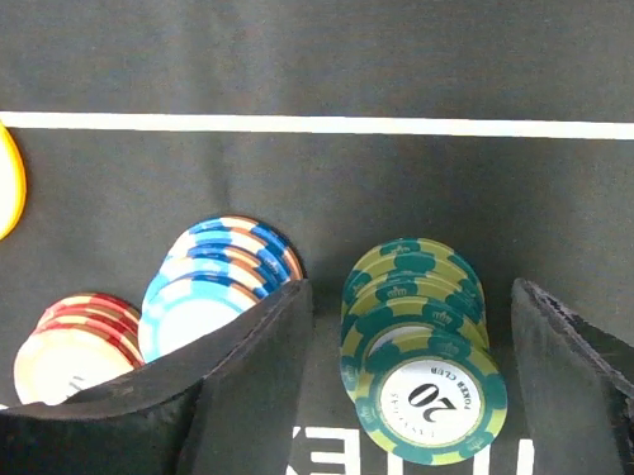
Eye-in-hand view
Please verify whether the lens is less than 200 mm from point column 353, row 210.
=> Yes.
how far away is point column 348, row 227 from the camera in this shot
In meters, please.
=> 0.152 m.
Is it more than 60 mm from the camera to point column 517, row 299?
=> Yes.
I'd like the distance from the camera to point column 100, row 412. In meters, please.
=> 0.067 m.
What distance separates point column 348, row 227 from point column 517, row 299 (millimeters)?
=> 49 mm.
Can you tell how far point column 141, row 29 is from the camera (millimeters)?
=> 149 mm.
